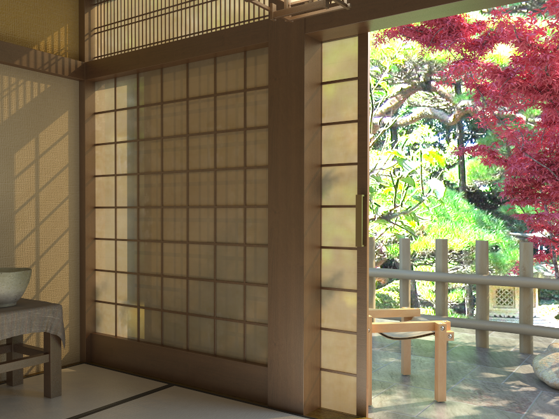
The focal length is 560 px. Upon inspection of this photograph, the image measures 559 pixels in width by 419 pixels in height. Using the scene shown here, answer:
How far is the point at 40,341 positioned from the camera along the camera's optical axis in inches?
166

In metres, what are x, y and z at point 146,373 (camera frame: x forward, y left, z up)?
(4.11, 0.97, -1.20)

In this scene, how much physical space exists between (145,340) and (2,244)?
1.22 metres

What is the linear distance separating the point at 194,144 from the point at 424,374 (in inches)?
100

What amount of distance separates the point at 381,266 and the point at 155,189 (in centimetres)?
573

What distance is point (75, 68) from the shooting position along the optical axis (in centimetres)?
440

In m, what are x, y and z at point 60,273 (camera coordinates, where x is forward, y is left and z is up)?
(4.36, 1.69, -0.50)

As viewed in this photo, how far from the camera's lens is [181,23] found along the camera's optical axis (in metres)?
3.99

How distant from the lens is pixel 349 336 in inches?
131

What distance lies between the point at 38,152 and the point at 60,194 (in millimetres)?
352

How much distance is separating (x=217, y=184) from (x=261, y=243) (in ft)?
1.76

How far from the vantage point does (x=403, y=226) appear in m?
9.07

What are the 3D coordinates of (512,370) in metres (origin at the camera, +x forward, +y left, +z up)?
(4.57, -1.90, -1.32)

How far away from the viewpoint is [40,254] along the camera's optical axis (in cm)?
423

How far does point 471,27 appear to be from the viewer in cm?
623

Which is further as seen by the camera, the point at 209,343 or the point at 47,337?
the point at 209,343

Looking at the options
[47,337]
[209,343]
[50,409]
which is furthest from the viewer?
[209,343]

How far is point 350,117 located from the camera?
11.0ft

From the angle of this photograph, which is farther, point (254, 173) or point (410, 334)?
point (410, 334)

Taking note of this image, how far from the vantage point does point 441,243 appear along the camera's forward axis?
563 centimetres

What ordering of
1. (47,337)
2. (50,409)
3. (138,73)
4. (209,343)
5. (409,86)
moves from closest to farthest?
(50,409) < (47,337) < (209,343) < (138,73) < (409,86)

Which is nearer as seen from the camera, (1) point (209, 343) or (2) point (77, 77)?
(1) point (209, 343)

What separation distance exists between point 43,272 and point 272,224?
1.96 meters
